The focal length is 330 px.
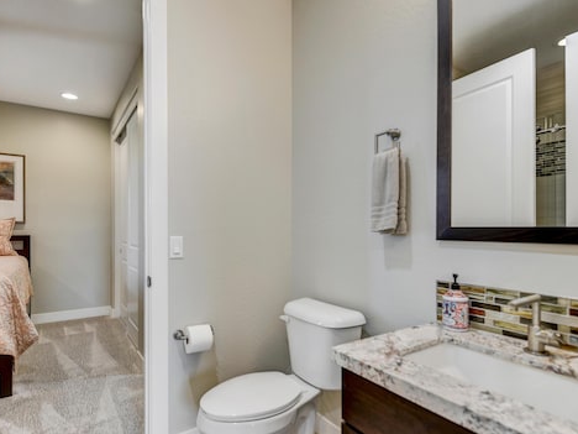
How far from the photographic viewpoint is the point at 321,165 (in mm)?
1804

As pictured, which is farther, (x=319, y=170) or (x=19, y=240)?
(x=19, y=240)

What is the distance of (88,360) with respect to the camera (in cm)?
270

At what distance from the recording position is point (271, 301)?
6.35 ft

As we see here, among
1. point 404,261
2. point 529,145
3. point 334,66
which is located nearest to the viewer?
point 529,145

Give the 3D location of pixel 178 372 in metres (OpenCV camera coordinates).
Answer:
(-0.55, 0.77, 1.60)

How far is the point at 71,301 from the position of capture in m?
3.83

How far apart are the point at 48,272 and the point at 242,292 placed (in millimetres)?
3174

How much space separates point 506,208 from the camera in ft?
3.52

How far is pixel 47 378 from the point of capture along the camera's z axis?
236 centimetres

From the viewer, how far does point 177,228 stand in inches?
63.9

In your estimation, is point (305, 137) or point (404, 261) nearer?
point (404, 261)

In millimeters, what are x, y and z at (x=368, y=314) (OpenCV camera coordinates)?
(368, 453, 1508)

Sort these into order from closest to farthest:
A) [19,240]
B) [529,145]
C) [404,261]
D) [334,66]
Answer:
[529,145] → [404,261] → [334,66] → [19,240]

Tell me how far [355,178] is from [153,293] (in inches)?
43.9

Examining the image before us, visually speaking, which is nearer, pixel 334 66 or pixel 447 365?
pixel 447 365

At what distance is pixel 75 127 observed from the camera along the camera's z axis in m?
3.97

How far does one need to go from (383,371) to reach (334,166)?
3.69 ft

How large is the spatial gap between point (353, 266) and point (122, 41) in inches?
95.6

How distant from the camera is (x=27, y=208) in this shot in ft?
12.1

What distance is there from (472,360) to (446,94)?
0.91 meters

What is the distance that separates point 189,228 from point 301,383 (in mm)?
928

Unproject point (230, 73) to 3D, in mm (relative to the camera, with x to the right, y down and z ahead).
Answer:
(-321, -781, 1801)
